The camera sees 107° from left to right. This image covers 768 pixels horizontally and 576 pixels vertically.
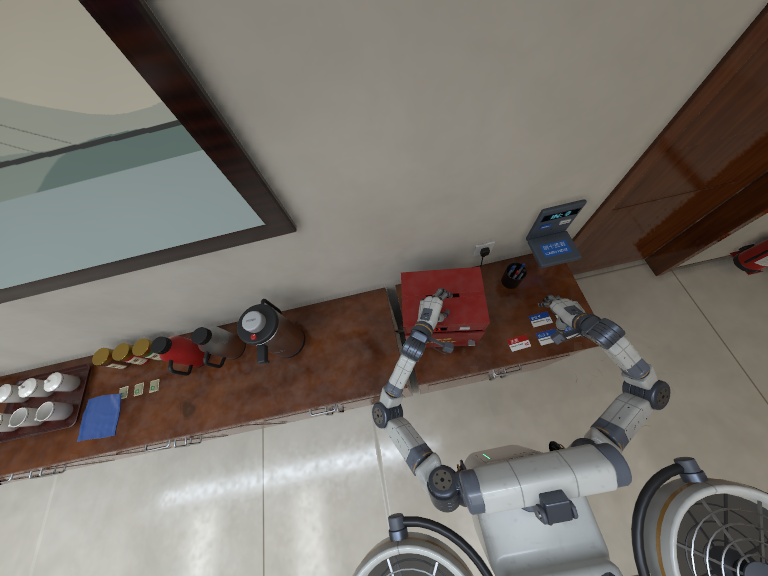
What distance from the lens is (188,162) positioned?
2.025 ft

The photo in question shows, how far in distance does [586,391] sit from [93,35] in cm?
251.9

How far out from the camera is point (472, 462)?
814mm

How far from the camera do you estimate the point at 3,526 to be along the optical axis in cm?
200.8

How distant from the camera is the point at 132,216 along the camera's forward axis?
717 millimetres

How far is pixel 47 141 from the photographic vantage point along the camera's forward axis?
0.53 meters

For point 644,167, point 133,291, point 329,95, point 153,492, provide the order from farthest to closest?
point 153,492, point 133,291, point 644,167, point 329,95

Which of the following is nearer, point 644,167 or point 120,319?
point 644,167

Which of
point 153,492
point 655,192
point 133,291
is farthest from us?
point 153,492

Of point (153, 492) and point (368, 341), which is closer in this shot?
point (368, 341)

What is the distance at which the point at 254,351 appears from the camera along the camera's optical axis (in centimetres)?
137.9

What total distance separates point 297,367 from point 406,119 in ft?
3.62

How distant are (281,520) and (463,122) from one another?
234.4 centimetres

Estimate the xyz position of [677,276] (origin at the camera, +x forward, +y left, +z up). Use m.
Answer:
(2.101, -2.171, 0.085)

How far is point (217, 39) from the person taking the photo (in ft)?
1.54

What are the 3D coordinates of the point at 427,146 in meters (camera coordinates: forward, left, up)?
(0.733, -0.112, 0.365)

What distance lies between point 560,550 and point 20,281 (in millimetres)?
1592

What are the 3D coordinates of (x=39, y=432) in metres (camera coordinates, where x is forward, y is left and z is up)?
(1.343, 1.630, -0.684)

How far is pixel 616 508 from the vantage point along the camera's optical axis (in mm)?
1618

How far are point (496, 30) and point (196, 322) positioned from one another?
1557 millimetres

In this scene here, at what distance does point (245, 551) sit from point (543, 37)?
271.4 cm

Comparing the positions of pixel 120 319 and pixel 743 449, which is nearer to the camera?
pixel 120 319

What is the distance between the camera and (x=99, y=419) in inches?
52.67
